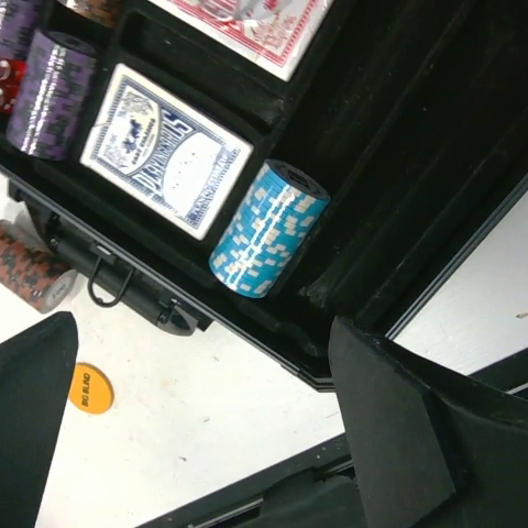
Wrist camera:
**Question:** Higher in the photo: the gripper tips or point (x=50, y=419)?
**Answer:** In the photo, the gripper tips appear higher than point (x=50, y=419).

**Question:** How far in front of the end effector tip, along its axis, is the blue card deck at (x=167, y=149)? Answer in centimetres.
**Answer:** Along the gripper's pointing direction, the blue card deck at (x=167, y=149) lies ahead of the fingertips by 14.2 centimetres.

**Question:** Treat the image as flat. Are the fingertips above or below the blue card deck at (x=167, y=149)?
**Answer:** The fingertips appear below the blue card deck at (x=167, y=149) in the image.

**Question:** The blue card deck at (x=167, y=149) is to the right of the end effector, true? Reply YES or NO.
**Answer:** NO.

